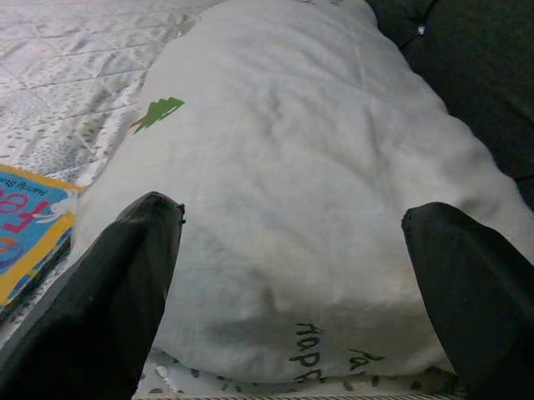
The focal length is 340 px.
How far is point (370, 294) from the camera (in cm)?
18.3
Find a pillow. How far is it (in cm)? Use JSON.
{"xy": [309, 125], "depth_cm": 23.2}
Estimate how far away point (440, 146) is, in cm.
22.2
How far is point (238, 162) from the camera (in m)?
0.22
